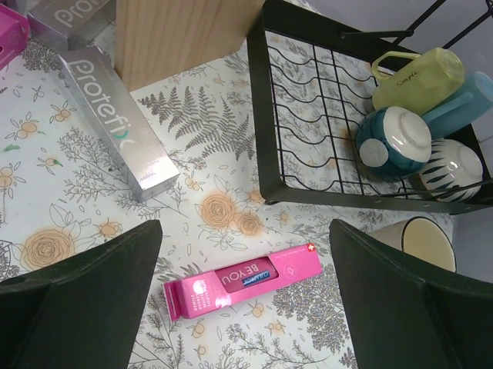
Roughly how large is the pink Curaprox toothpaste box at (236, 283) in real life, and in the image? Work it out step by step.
True span: about 17.1 cm
Edges: (167, 303), (319, 261)
Apparent span = sqrt((319 - 167)^2 + (303 - 261)^2) = 158 px
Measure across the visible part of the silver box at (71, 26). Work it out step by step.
True span: about 7.9 cm
Edges: (31, 26), (105, 26)
Apparent span = 105 - 31 = 74 px
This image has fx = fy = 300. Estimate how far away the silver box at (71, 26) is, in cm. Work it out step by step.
Depth = focal length * true span / apparent span = 300 * 7.9 / 74 = 32.0 cm
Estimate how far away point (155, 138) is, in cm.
31.3
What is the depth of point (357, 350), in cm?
11.1
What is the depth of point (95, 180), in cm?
31.1
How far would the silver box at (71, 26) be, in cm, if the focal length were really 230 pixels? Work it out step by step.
Depth = focal length * true span / apparent span = 230 * 7.9 / 74 = 24.6 cm
